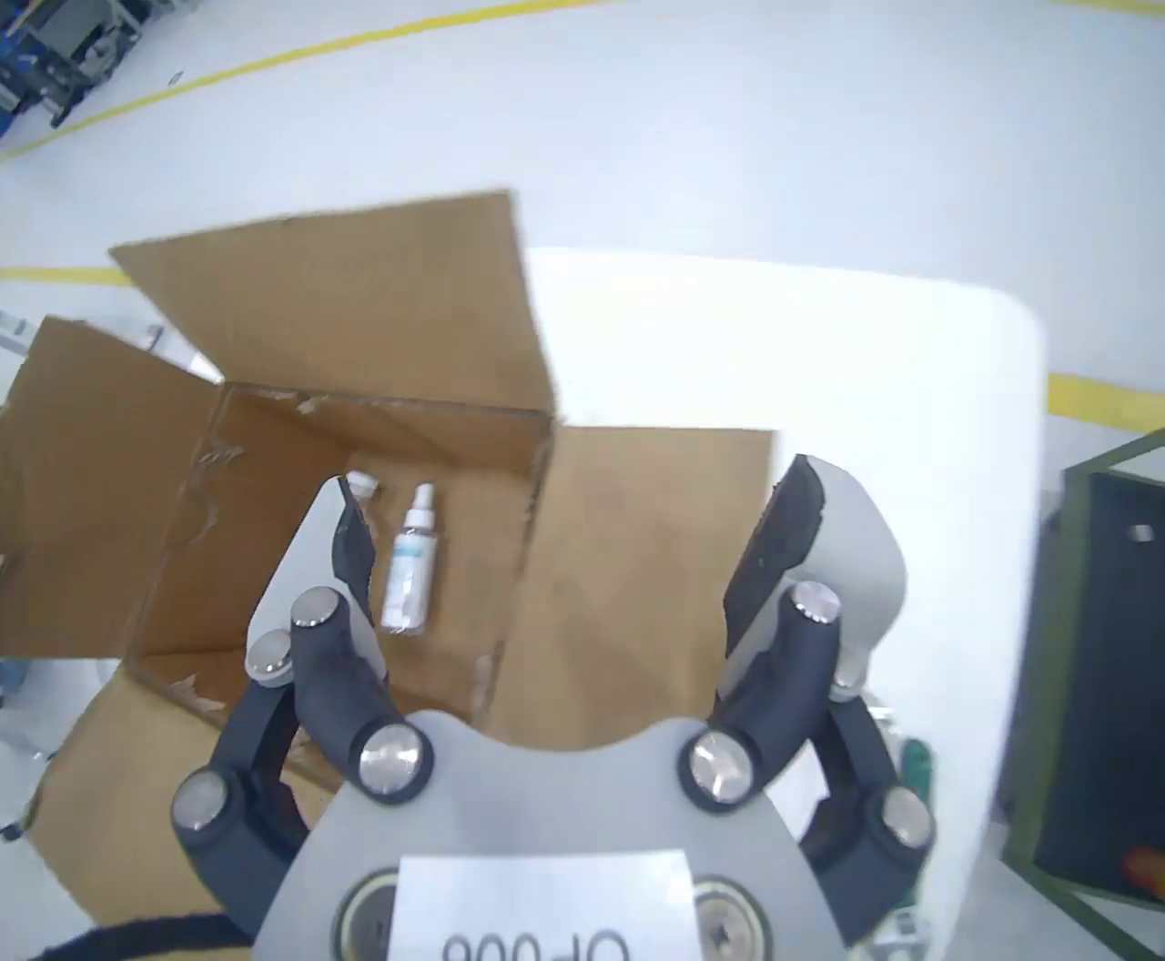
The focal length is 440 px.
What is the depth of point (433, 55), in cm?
174.3
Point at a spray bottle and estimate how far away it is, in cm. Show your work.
Position in the image: (412, 564)
Edge pixels: (401, 633), (425, 483)
Apparent size = sqrt((425 - 401)**2 + (633 - 483)**2) = 152 px
True size ~ 14.0 cm
Depth = focal length * true size / apparent size = 440 * 14.0 / 152 = 40.5 cm
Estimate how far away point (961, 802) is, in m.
0.27
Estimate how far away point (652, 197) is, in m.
1.23
